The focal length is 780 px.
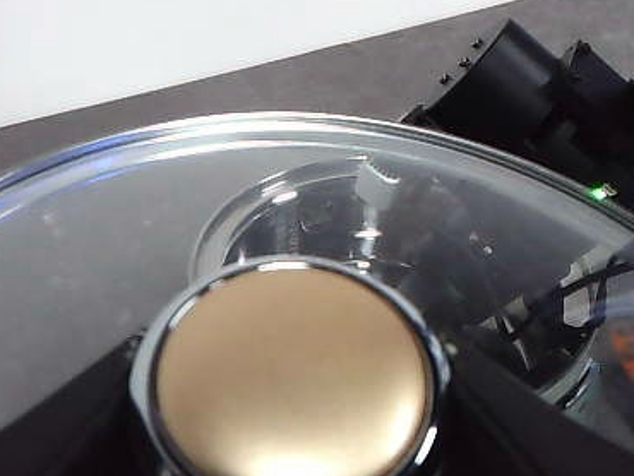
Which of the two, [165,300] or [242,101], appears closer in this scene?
[165,300]

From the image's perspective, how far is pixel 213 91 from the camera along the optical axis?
90.5 cm

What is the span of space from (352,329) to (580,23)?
1.00 m

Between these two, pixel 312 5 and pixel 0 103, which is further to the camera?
pixel 312 5

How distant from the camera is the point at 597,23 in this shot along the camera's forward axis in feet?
3.29

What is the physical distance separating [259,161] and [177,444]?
0.396 feet

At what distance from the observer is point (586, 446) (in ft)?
0.30

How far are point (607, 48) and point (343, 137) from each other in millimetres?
841

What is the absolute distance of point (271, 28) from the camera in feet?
3.06

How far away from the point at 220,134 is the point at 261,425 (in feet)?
0.41

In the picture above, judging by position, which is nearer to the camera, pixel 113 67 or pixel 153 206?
pixel 153 206

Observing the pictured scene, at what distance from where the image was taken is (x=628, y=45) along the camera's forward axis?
0.95 m

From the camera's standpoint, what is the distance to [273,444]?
9.4 cm

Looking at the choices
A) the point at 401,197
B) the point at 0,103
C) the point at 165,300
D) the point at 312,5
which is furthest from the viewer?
the point at 312,5

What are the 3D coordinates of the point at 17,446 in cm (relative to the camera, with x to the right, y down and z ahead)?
(-3.5, 2.4, 9.1)

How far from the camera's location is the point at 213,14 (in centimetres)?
88.8

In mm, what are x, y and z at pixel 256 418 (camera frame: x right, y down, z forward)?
(-8, 22, 97)

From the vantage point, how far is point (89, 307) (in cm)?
18.0

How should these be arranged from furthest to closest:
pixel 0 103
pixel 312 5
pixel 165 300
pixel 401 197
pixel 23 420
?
pixel 312 5 → pixel 0 103 → pixel 401 197 → pixel 165 300 → pixel 23 420

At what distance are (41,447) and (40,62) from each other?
0.81 meters

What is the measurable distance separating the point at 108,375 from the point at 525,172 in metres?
0.14

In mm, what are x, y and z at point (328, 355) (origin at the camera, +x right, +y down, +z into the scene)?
(1, 16, 105)

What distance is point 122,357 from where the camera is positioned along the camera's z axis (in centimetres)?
11.6
